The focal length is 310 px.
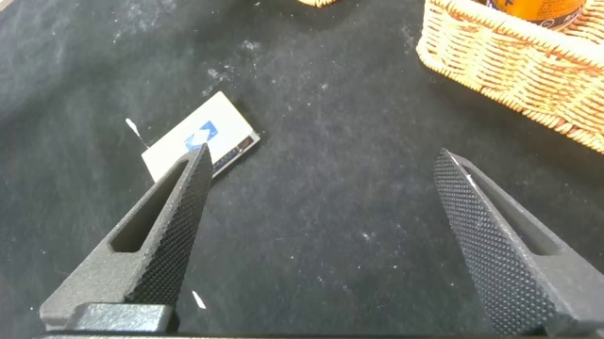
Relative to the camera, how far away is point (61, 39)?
1.487 ft

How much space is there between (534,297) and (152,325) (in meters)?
0.084

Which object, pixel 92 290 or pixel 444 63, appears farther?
pixel 444 63

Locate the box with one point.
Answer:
[201, 139]

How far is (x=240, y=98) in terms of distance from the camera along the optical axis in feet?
1.003

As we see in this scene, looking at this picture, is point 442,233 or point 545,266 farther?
point 442,233

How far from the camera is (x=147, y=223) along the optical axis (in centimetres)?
9.3

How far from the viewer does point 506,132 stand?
0.218 metres

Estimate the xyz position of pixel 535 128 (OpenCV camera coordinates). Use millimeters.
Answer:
(166, -31, 213)

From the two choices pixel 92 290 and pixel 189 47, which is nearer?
pixel 92 290

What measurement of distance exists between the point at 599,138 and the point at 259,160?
0.784 ft

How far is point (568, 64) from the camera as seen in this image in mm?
169

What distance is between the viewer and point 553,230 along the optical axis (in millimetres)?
187

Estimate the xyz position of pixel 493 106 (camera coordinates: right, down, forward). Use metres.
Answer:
(0.145, -0.050, 0.228)

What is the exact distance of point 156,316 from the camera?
65mm

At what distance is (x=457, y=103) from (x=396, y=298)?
154mm

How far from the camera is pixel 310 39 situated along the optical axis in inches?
12.22

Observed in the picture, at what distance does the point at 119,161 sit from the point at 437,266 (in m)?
0.314
